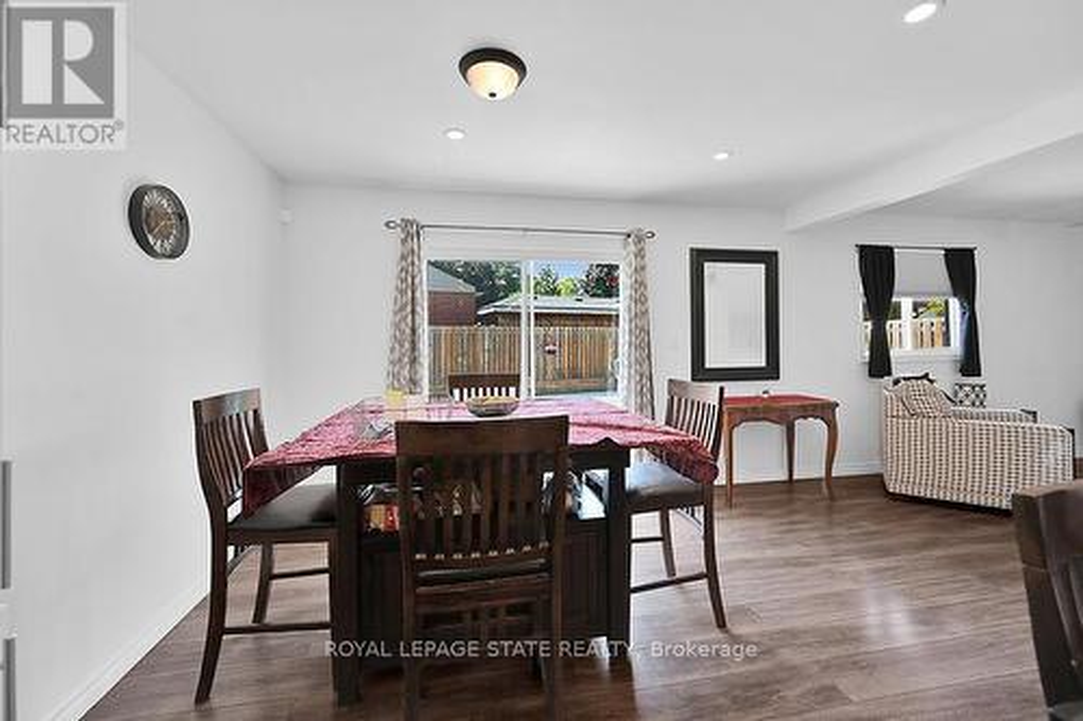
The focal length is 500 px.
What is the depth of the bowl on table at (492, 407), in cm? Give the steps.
Edges: (466, 405), (518, 405)
Physical span ≈ 22.3 cm
Span in pixels = 518 − 466 = 52 px
Depth = focal length × physical span ÷ span in pixels = 500 × 22.3 ÷ 52 = 214.4 cm
